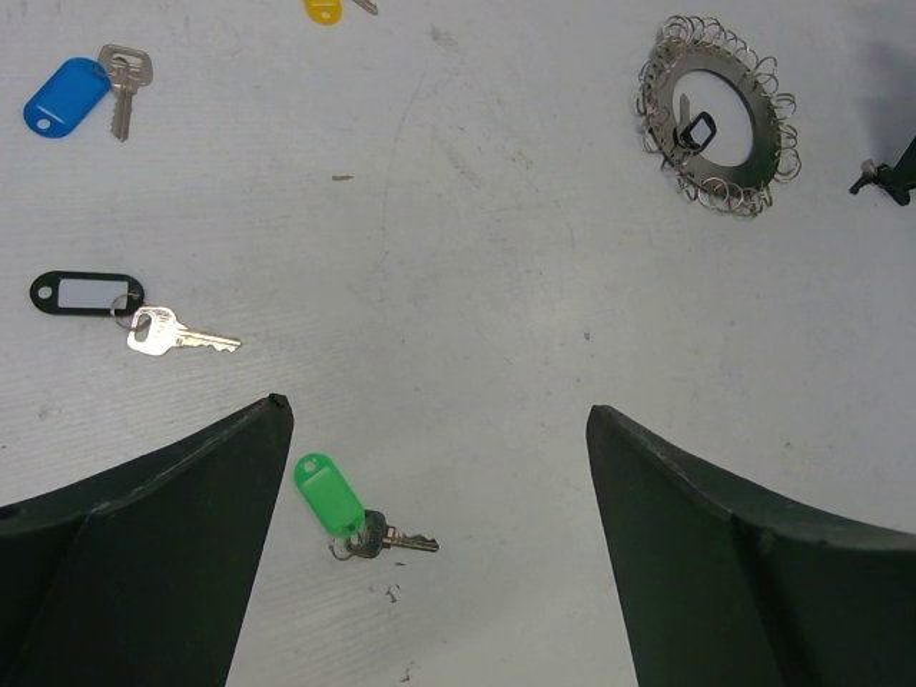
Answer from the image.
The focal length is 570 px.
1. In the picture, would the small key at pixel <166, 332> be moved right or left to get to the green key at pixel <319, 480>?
right
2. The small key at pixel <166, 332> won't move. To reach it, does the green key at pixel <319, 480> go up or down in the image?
up
